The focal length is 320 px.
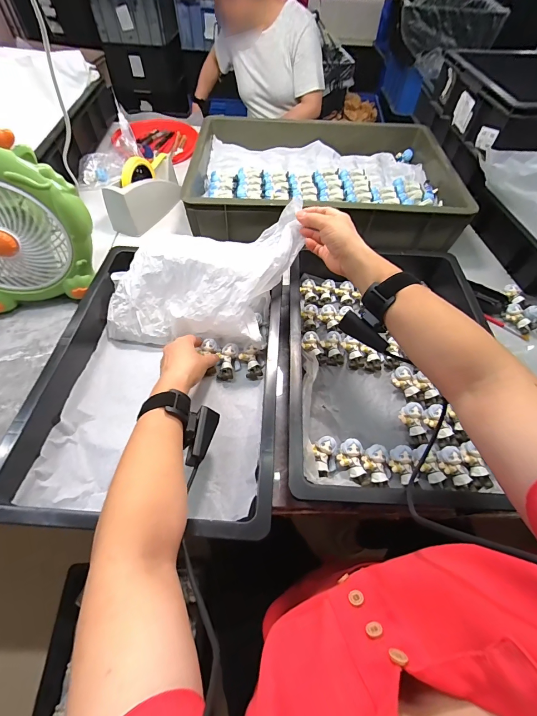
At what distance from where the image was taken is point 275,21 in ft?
2.932

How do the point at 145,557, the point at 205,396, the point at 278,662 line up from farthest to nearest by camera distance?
the point at 205,396 → the point at 145,557 → the point at 278,662

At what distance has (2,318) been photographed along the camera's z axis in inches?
21.47

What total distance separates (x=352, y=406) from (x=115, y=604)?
0.360m

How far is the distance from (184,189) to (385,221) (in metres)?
0.390

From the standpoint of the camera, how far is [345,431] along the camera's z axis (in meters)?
0.450

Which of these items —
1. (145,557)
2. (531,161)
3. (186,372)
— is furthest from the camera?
(531,161)

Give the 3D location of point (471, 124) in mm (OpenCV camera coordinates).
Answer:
(417, -479, 646)

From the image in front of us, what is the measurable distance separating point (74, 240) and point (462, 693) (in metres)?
0.636

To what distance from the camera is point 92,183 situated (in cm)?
76.8

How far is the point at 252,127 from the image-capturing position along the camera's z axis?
2.540ft

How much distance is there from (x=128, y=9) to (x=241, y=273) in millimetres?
1845

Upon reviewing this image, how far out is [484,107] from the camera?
2.000 ft

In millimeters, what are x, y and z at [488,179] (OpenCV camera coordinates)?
(416, -336, 595)

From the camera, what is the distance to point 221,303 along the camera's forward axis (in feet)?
1.483

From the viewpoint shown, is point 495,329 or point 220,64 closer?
point 495,329

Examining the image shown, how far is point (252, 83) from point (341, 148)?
0.504 m

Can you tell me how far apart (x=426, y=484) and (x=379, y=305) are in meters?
0.246

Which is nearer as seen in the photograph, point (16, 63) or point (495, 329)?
point (495, 329)

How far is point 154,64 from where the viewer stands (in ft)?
5.138

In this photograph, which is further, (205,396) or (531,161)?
(531,161)

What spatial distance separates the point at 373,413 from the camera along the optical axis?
47.2 centimetres

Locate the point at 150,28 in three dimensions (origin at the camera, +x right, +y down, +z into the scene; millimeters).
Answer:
(-546, -1533, 1463)
